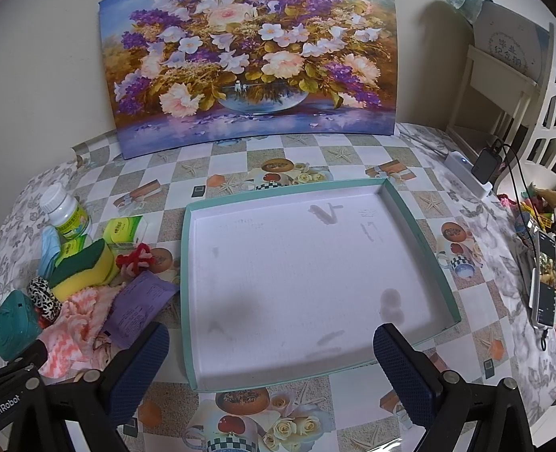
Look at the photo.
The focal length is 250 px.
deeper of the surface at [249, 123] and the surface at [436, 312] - The surface at [249, 123].
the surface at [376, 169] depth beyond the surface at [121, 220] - 91 mm.
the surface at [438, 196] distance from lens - 369 mm.
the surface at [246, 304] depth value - 255 mm.
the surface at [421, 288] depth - 260 mm.
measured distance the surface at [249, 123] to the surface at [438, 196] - 378 mm.
